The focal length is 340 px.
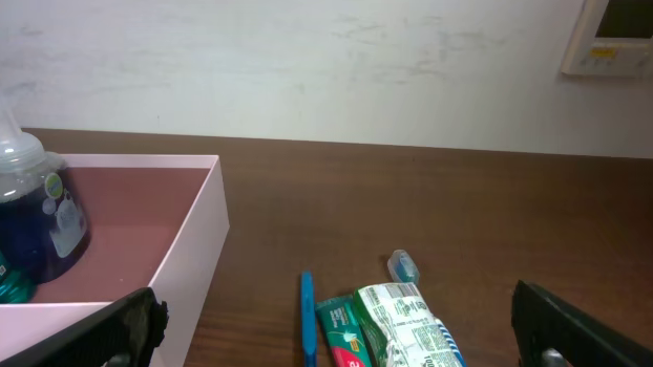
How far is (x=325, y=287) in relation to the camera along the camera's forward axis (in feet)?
1.056

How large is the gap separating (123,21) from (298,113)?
319mm

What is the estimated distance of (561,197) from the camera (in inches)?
18.82

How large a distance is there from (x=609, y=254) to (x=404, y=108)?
13.52 inches

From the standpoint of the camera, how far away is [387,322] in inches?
9.90

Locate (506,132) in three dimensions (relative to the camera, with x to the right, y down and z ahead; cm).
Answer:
(31.3, -8.9, 59.2)

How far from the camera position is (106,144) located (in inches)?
23.35

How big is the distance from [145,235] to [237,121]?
30.1 centimetres

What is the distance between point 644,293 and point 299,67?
0.514 meters

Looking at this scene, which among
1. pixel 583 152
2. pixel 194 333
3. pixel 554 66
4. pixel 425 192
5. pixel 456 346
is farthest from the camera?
pixel 583 152

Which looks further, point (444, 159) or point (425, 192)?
point (444, 159)

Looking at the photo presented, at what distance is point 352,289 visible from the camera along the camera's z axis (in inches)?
12.61

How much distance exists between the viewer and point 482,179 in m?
0.518

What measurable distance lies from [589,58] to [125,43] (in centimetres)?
73.2

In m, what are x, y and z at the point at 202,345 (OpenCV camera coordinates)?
(-0.098, 0.128, 0.266)

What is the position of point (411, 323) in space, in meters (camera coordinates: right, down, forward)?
(0.063, 0.104, 0.253)

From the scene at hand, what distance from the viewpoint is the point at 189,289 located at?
0.264 metres

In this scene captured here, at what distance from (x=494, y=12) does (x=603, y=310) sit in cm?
41.5

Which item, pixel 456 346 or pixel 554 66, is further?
pixel 554 66

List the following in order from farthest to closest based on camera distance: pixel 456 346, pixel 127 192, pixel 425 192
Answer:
pixel 425 192
pixel 127 192
pixel 456 346

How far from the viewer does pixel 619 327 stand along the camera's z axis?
29.2 cm

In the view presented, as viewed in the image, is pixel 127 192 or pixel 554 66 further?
pixel 554 66

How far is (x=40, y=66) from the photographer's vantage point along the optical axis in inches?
23.23
